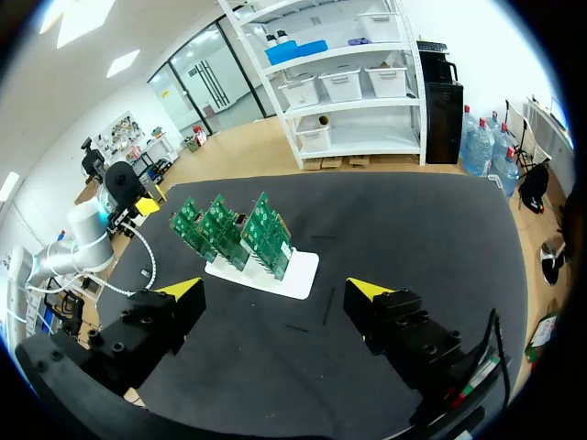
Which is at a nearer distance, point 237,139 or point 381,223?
point 381,223

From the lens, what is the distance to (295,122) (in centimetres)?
165.0

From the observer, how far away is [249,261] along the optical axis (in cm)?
34.7

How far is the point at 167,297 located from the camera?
0.066 metres

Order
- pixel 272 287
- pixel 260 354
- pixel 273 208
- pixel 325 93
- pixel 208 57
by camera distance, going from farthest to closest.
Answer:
pixel 208 57
pixel 325 93
pixel 273 208
pixel 272 287
pixel 260 354

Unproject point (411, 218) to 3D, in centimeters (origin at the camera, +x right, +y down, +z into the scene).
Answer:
(22.2, 0.8, 28.0)

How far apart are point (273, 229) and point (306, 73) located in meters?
1.712

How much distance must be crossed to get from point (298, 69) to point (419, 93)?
3.527 feet

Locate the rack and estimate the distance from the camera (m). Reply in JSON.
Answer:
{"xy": [302, 271], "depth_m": 0.295}

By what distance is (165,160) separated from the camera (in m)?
3.689

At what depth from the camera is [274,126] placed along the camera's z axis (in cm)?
287.9

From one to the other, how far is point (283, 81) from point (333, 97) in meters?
0.500

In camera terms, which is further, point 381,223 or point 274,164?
point 274,164

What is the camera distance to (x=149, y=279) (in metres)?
0.433

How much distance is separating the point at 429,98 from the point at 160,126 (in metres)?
5.049

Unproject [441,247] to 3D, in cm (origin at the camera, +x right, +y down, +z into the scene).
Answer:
(24.9, 5.2, 22.3)

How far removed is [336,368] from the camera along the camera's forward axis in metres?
0.181

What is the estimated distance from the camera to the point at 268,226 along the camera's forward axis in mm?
234
